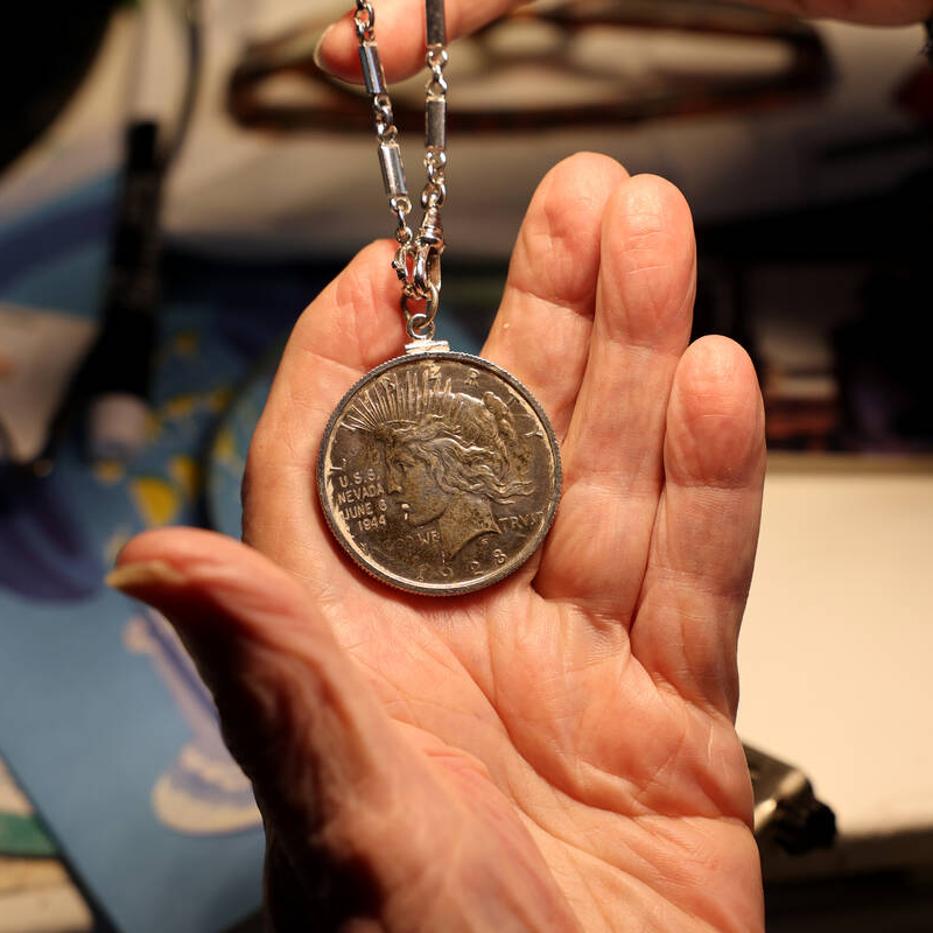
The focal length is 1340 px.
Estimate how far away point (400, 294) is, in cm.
21.9
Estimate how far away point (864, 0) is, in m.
0.267
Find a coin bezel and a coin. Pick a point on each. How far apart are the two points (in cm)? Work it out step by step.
Coin bezel: pixel (388, 574), depth ≈ 20.7 cm
Coin: pixel (439, 471), depth ≈ 21.9 cm
Gap in the image plane ≈ 1.7 cm
Depth gap = 21.9 - 20.7 = 1.2 cm
Total distance = sqrt(gap in the image plane^2 + depth gap^2) = sqrt(1.7^2 + 1.2^2) = 2.1 cm
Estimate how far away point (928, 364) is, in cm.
27.9
